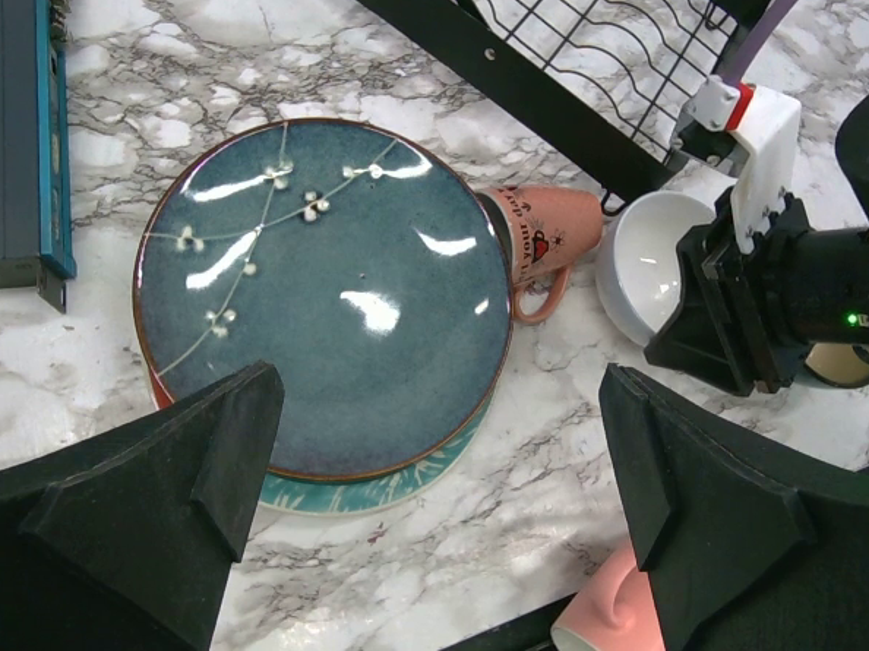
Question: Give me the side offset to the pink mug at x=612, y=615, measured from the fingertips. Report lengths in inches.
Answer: 3 inches to the right

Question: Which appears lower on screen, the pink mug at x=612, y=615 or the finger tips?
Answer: the pink mug at x=612, y=615

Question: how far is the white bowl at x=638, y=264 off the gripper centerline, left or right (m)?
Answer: 0.14 meters to the right

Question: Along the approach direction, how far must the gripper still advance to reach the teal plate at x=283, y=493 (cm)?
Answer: about 4 centimeters

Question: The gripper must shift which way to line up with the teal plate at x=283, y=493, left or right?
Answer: left

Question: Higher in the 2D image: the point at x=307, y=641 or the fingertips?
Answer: the fingertips

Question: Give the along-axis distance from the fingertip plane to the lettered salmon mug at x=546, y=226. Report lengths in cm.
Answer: about 20 centimeters

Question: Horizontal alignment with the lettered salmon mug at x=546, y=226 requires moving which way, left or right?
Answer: right

